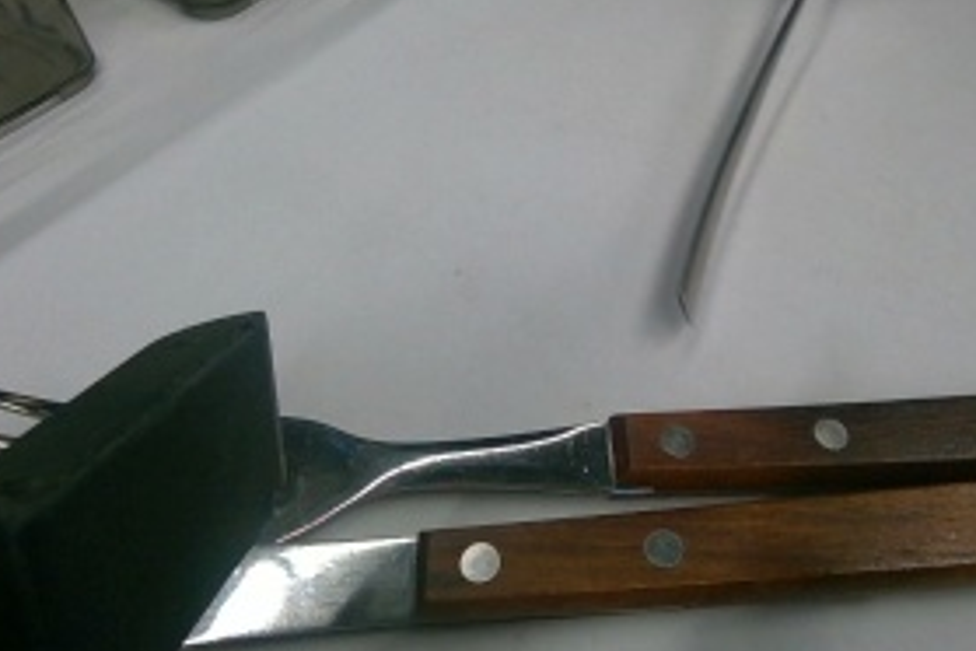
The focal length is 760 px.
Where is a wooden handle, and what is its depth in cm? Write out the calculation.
Pixel: (935, 533)
Edges: (723, 505), (730, 600)
Apparent size = √((730 - 723)² + (600 - 505)²) = 95 px
Physical size ≈ 1.4 cm
Distance from the camera = focal length · physical size / apparent size = 760 · 1.4 / 95 = 11.2 cm
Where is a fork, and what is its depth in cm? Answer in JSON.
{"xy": [781, 449], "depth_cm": 12.6}
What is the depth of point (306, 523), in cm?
11.9
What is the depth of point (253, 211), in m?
0.163
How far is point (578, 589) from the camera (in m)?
0.110
